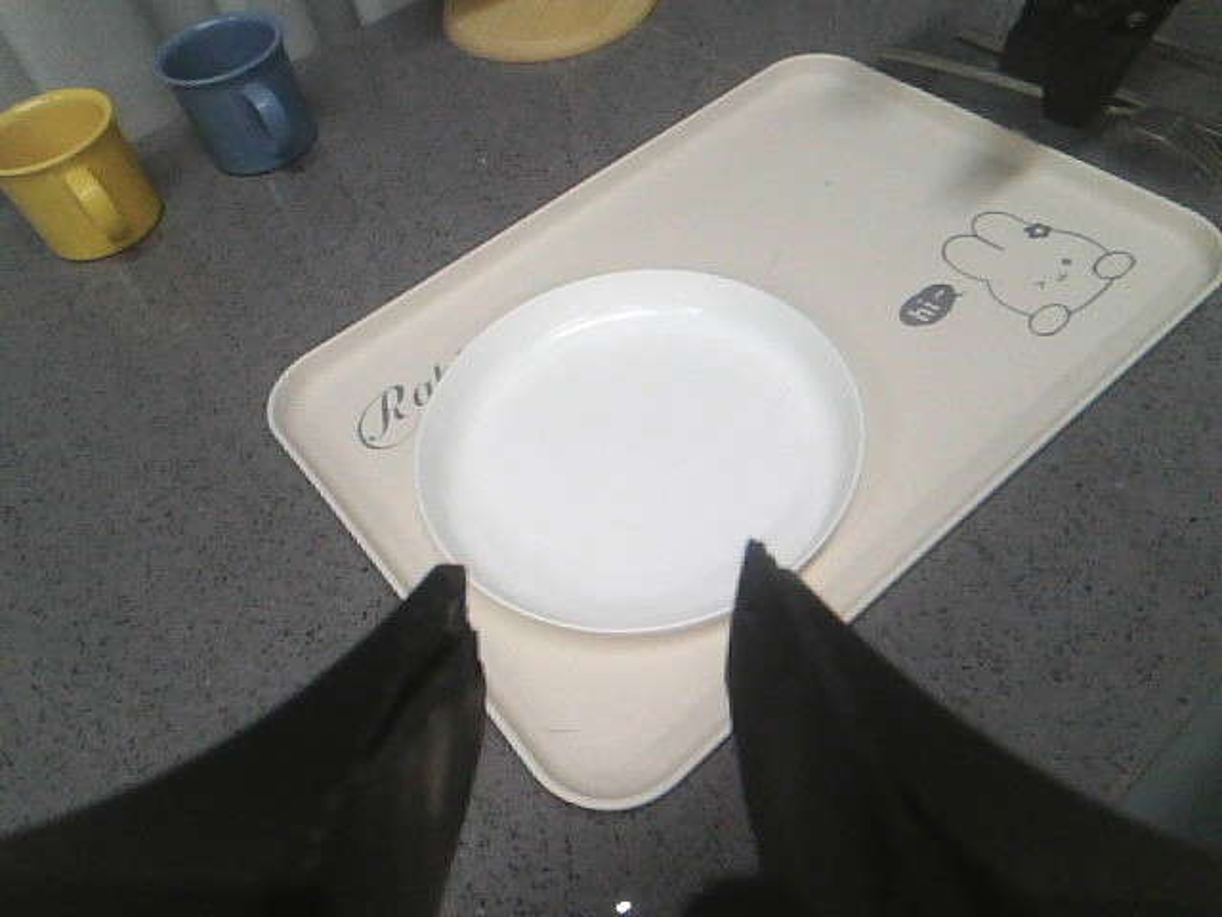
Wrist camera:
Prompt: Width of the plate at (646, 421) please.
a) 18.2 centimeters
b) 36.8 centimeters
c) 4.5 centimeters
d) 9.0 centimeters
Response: a) 18.2 centimeters

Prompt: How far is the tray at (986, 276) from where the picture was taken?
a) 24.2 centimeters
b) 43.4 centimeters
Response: b) 43.4 centimeters

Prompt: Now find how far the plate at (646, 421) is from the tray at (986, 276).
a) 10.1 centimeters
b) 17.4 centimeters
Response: b) 17.4 centimeters

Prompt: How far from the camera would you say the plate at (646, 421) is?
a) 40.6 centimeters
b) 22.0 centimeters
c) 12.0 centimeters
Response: a) 40.6 centimeters

